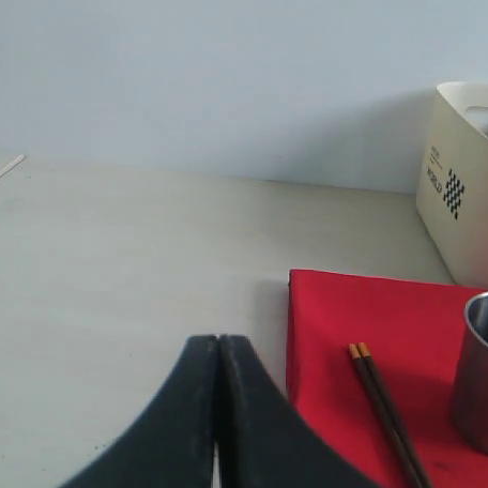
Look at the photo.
How far are the pincers' tips from the red cloth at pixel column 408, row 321? (Unit: metres) Just the number. 0.358
